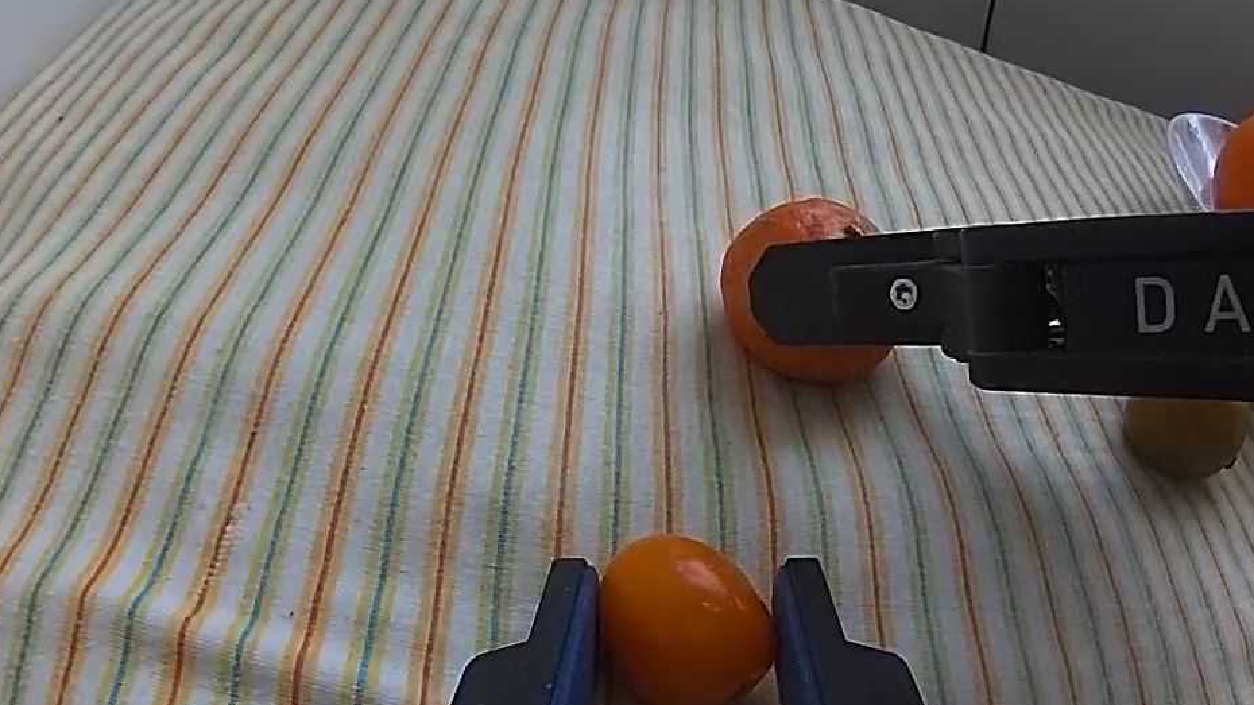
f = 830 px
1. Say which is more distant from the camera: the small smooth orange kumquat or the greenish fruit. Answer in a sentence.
Of the two, the small smooth orange kumquat and the greenish fruit, the farther is the greenish fruit.
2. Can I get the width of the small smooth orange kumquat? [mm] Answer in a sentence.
The small smooth orange kumquat measures 24 mm across.
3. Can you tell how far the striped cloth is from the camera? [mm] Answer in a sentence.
From the viewpoint of this photo, the striped cloth is 145 mm away.
